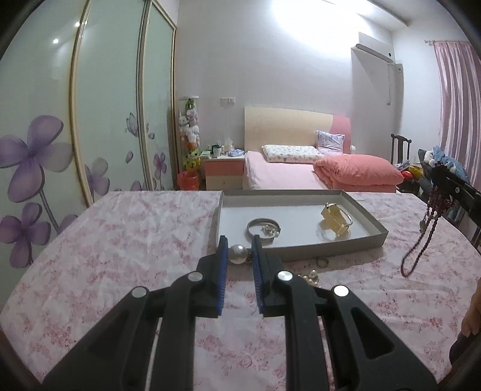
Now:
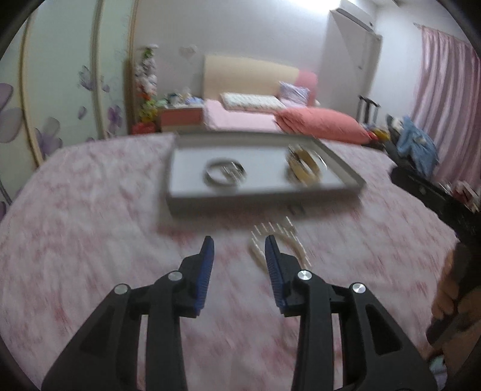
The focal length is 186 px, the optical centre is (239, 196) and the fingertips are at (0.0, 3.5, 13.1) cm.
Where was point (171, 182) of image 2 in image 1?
[218, 235]
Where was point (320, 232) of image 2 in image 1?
[341, 280]
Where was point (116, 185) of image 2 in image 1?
[169, 233]
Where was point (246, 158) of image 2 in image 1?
[283, 215]
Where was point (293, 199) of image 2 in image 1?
[321, 252]
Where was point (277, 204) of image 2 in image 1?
[307, 258]
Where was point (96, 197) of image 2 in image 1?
[152, 241]
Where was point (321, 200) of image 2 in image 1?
[346, 251]
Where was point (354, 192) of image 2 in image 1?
[378, 241]
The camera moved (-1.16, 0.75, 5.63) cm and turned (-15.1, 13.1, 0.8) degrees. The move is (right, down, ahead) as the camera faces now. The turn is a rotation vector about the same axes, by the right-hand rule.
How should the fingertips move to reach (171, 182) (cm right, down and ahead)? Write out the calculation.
In image 1: (218, 235)
Lens distortion: small
With the camera's turn undone = (218, 235) rotated by (15.1, -13.1, -0.8) degrees = (174, 187)
Disparity in y = 187 - 182 = 5 px, too small to triangulate
Depth by eye ≈ 26.1 cm
Right of the camera ≈ -10.1 cm
Down from the camera ≈ -2.1 cm
From the fingertips = (right, down, depth) - fingertips = (-10.1, -2.1, 26.1) - (0.0, 3.5, 13.1) = (-10.1, -5.6, 13.0) cm
Would closing now pinch that exact spot? no
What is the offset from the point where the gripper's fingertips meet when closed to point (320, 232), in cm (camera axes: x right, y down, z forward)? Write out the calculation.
In image 1: (341, 280)
Lens distortion: too large to triangulate
Depth by eye ≈ 22.4 cm
Right of the camera ≈ 10.6 cm
Down from the camera ≈ 4.7 cm
From the fingertips = (right, down, depth) - fingertips = (10.6, 4.7, 22.4) - (0.0, 3.5, 13.1) = (10.6, 1.2, 9.3) cm
Would closing now pinch that exact spot? no
